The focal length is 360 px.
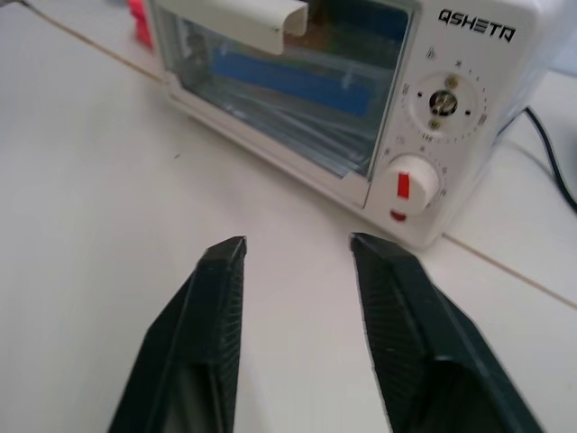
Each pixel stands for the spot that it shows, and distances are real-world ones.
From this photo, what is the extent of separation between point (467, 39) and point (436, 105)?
0.123ft

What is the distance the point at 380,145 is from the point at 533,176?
0.215 m

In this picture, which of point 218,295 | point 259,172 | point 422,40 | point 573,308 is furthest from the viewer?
point 259,172

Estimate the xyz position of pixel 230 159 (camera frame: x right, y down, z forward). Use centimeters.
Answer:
(-5.4, -5.7, 36.7)

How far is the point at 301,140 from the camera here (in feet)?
1.043

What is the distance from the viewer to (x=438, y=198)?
23.2 centimetres

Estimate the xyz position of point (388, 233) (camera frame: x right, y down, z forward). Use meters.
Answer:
(0.088, 0.015, 0.297)

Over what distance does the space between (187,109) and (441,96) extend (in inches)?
10.03

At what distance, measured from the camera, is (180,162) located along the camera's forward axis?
1.202ft

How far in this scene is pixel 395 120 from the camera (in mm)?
226

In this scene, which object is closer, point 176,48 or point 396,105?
point 396,105

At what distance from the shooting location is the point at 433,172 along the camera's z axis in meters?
0.226

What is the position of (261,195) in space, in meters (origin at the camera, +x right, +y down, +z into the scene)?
(-0.020, -0.018, 0.338)

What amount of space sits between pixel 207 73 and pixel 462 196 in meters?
0.266

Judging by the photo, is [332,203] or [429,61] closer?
[429,61]

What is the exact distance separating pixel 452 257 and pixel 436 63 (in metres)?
0.167

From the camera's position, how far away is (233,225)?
31.5cm

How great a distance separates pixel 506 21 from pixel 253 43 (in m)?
0.134

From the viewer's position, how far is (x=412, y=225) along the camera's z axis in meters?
0.260

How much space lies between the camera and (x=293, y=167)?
1.035 ft

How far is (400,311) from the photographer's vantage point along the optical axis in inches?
2.53

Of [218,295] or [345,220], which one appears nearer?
[218,295]

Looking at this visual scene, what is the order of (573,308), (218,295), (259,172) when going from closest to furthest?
(218,295) < (573,308) < (259,172)
